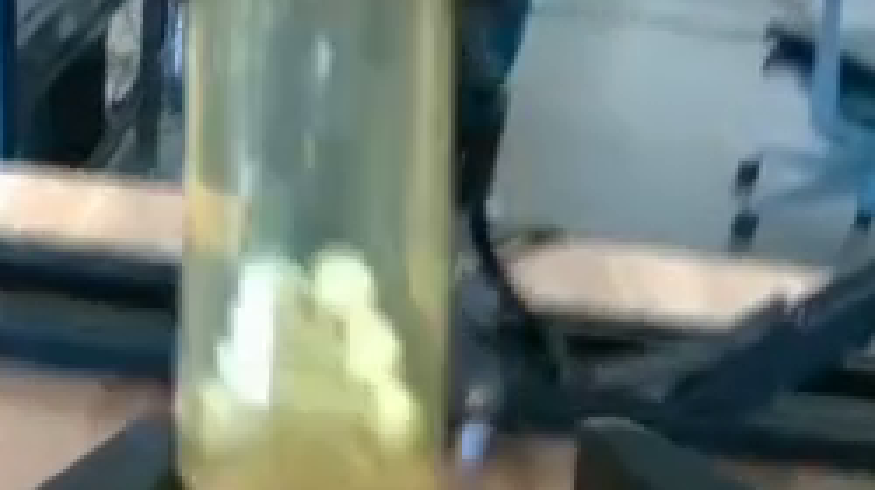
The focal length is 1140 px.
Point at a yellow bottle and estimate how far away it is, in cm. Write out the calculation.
Position in the image: (313, 131)
Opposite edges: (186, 94), (452, 104)
Size in the image = √((452 - 186)² + (104 - 94)²) = 266 px
Actual size ≈ 2.3 cm
Distance = focal length × actual size / size in the image = 1140 × 2.3 / 266 = 9.9 cm
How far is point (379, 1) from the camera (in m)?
0.097
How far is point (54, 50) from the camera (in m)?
1.778
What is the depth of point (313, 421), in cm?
9.1
